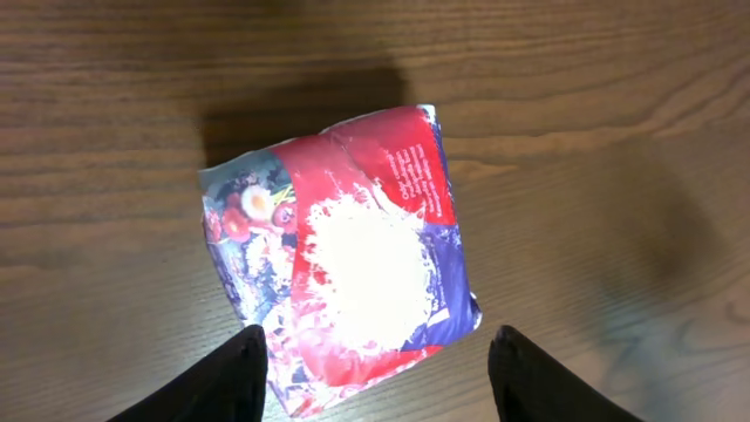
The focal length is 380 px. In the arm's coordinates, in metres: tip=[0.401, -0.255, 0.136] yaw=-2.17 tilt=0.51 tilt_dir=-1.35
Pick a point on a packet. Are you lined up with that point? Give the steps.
Packet: pixel (341, 247)
Going straight down, the gripper lands at: (310, 271)
Error right in the image ~ 0.015 m
Error up in the image ~ 0.010 m
Image right, in the arm's axes = (cos(yaw), sin(yaw)) = (cos(-2.17), sin(-2.17)) = (-0.564, -0.826)
Image up, in the arm's axes = (-sin(yaw), cos(yaw)) = (0.826, -0.564)
Move = error right * image right + error up * image up = 0.015 * (-0.564, -0.826) + 0.010 * (0.826, -0.564) = (0.000, -0.018) m
Target = tip + move = (0.401, -0.255) + (0.000, -0.018) = (0.401, -0.273) m
Length of the move = sqrt(0.000**2 + (-0.018)**2) = 0.018 m
Lined up (within 0.02 m)? 0.018 < 0.02, so yes
